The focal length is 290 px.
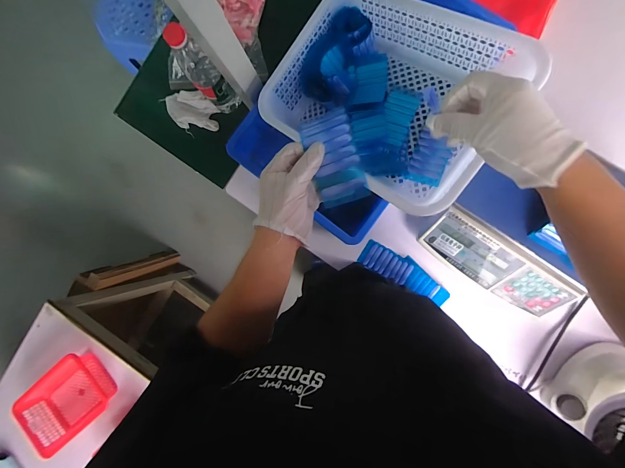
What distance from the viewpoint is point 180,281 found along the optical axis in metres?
1.31

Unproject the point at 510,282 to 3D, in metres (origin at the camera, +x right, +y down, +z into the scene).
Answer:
(0.362, 0.090, 0.547)

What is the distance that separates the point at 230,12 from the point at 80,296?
0.84 meters

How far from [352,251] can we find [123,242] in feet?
4.39

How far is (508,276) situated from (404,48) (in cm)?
44.5

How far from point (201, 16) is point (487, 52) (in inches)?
15.16

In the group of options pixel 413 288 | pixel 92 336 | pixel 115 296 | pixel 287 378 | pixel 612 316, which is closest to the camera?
pixel 287 378

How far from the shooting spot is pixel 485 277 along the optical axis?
56.3cm

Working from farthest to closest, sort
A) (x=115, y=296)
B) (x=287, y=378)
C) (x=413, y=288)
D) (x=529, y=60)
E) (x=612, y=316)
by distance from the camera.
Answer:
(x=115, y=296) > (x=413, y=288) > (x=529, y=60) > (x=612, y=316) > (x=287, y=378)

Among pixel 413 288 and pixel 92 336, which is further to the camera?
pixel 92 336

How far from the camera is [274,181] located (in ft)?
1.01

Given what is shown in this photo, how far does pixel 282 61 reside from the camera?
1.629ft

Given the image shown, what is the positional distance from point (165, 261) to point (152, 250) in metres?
0.32

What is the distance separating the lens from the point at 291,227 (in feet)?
1.01

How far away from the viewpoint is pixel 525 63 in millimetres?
385

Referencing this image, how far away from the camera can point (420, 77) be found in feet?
1.63

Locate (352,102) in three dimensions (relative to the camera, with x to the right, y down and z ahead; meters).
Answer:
(0.069, -0.226, 0.506)

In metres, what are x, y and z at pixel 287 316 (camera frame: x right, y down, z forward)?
(-0.048, 0.153, 0.547)

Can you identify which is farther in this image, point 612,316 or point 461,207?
point 461,207

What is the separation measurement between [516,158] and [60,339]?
1008 millimetres

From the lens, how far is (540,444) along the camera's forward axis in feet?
1.00

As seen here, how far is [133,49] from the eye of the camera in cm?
110.6

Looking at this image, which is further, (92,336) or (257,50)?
(92,336)
